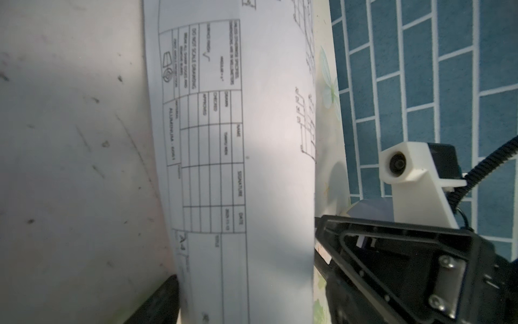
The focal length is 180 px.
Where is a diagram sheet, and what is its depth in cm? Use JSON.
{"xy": [231, 53], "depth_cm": 7.6}
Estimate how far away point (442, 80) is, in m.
0.293
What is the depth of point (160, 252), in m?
0.092
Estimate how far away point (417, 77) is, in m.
0.309
